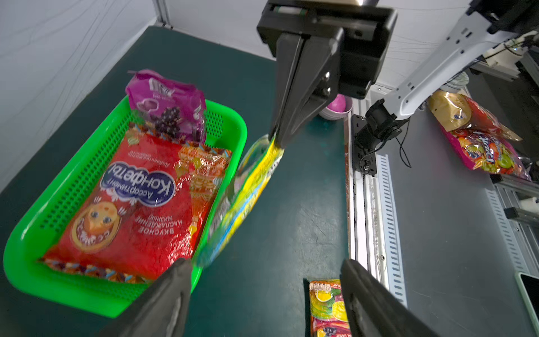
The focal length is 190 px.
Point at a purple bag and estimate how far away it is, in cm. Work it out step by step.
Position in the image: (166, 102)
Edges: (157, 133), (175, 81)
Apparent size = sqrt((175 - 157)**2 + (133 - 81)**2) = 55 px
Real size ~ 11.0 cm
Distance = focal length * real size / apparent size = 190 * 11.0 / 55 = 38.0 cm
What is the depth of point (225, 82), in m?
0.587
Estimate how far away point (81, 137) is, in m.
0.428
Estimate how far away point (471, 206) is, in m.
0.558
